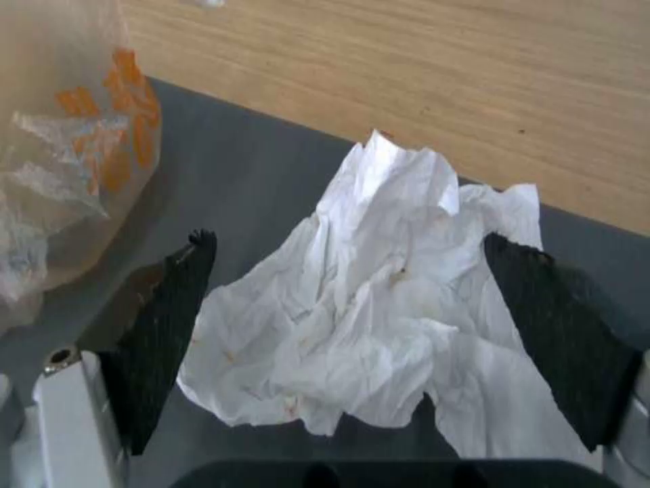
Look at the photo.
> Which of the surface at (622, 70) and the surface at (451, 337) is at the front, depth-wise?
the surface at (451, 337)
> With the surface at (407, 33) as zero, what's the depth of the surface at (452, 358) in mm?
about -113 mm
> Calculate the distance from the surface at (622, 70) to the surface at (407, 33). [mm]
about 143 mm
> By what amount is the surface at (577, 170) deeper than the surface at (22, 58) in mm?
about 90 mm
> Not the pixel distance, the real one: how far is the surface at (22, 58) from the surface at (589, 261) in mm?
about 207 mm
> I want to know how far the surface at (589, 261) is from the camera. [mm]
about 145 mm
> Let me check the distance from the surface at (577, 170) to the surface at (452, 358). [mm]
about 126 mm
